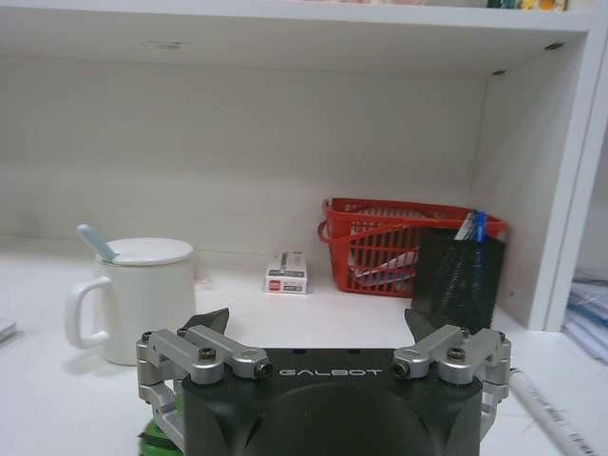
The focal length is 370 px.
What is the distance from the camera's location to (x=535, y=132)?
45.7 cm

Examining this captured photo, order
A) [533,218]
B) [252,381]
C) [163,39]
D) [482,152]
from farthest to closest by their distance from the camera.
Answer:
1. [482,152]
2. [163,39]
3. [533,218]
4. [252,381]

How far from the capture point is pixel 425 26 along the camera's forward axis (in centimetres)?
38.6

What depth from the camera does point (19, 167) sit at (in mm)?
688

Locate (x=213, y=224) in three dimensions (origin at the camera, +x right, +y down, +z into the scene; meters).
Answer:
(-0.158, -0.013, 0.684)

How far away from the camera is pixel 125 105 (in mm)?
650

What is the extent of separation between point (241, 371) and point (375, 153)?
0.572 meters

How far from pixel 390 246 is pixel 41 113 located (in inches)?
25.56

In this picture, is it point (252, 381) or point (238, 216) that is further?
point (238, 216)

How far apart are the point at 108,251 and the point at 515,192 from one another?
1.604ft

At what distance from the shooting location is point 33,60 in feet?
2.106

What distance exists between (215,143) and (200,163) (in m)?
0.044

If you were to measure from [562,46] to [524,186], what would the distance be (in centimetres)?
16.1

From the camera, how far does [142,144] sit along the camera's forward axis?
66.2cm

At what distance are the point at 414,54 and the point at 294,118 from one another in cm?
22.1

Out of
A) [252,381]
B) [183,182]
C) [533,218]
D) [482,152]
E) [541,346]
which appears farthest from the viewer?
[183,182]

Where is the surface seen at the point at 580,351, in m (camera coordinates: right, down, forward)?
(0.302, 0.129, 0.398)

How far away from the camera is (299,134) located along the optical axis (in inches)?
25.24

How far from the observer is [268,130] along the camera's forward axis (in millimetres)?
643

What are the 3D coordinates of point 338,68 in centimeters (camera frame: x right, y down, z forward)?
(6.2, -26.0, 59.5)

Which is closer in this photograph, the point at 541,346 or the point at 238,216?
the point at 541,346

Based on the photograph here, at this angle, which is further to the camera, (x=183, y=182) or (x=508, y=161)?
(x=183, y=182)

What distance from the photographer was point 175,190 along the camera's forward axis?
0.675 metres
